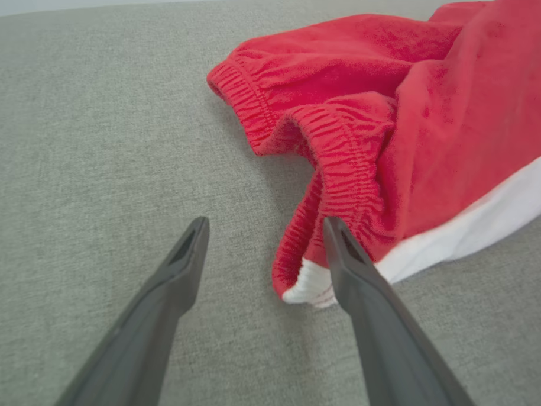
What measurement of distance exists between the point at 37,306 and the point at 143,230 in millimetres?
50

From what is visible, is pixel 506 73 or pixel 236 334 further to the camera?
pixel 506 73

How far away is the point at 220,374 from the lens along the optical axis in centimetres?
10.8

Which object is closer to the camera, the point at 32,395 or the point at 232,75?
the point at 32,395

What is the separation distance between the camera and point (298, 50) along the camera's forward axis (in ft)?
0.576

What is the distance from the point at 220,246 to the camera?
12.9 centimetres

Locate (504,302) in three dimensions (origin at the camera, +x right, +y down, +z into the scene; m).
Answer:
(0.107, 0.046, 0.133)

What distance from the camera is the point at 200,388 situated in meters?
0.105

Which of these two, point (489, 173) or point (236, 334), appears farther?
point (489, 173)

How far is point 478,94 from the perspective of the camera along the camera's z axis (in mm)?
161

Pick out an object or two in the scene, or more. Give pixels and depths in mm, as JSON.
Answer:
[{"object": "elastic waistband", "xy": [340, 187], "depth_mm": 111}]

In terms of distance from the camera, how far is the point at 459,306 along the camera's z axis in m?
0.129

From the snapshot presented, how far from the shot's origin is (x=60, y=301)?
11.3 centimetres

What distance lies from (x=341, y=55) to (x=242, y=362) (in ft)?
0.503

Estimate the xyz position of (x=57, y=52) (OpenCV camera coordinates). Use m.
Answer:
(-0.157, -0.111, 0.201)

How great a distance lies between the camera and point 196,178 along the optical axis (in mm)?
146

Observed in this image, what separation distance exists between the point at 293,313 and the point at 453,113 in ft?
0.409
